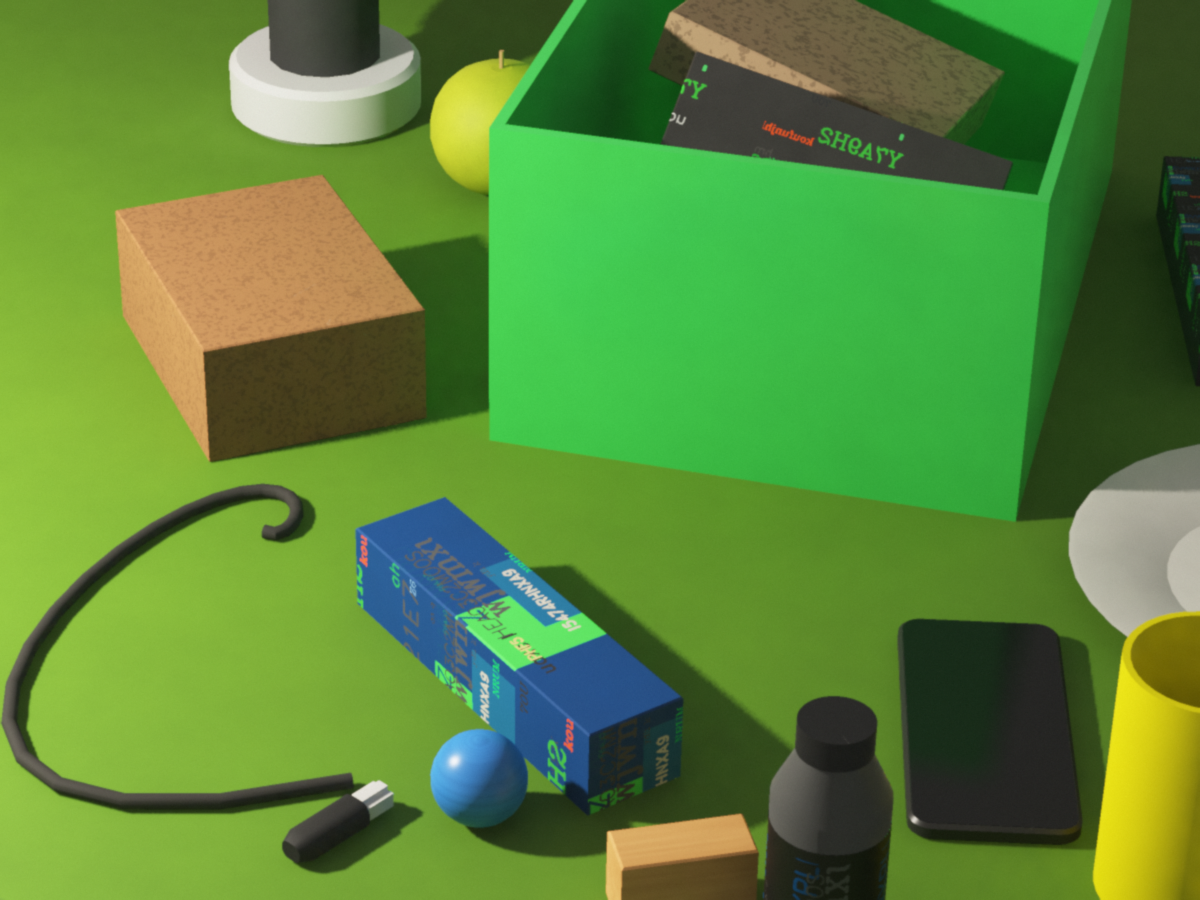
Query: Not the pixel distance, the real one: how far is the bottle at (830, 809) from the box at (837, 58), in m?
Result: About 0.56 m.
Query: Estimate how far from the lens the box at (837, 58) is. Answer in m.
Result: Looks like 1.61 m.
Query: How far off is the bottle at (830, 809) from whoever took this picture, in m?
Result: Somewhere near 1.16 m.
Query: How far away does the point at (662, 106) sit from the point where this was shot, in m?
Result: 1.79 m.
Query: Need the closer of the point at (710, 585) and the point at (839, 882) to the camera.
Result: The closer one is the point at (839, 882).
